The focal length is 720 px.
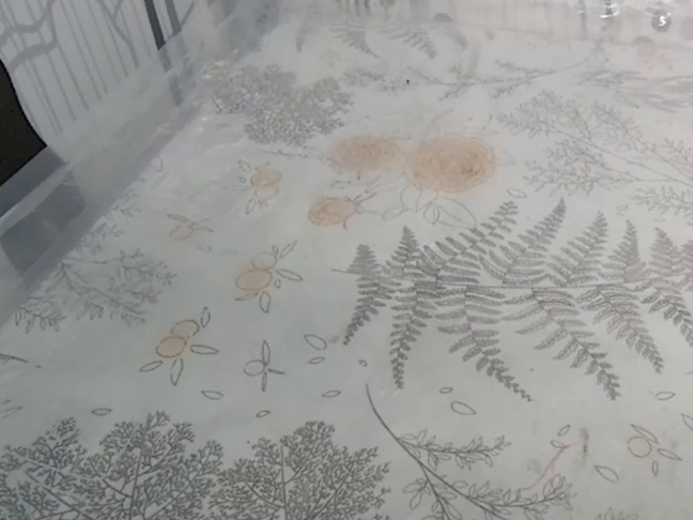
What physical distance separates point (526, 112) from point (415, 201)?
0.081m

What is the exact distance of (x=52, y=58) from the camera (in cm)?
40.1

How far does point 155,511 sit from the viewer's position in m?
0.229

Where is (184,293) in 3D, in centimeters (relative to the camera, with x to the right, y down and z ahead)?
(-5.3, 1.2, 29.3)

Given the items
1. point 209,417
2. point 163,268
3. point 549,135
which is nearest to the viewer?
point 209,417

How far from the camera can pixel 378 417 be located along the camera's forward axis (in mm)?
235

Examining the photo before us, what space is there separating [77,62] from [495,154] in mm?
214

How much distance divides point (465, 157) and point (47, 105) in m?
0.200

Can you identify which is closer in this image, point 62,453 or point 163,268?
point 62,453

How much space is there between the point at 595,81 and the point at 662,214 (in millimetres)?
105

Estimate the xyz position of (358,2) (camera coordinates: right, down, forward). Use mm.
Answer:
(13, -144, 456)

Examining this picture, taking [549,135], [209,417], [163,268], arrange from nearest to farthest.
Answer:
1. [209,417]
2. [163,268]
3. [549,135]

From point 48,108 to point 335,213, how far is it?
16.4cm

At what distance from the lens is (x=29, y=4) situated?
1.273ft

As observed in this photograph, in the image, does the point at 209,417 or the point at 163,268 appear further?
the point at 163,268

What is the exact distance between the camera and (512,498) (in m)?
0.205

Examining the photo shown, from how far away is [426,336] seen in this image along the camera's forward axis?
256mm

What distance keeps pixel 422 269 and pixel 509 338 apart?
0.047m

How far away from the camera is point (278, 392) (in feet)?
0.824

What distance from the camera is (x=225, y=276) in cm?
29.6

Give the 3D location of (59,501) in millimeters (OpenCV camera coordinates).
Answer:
(-76, 65, 239)

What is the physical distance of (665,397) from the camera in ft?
0.711
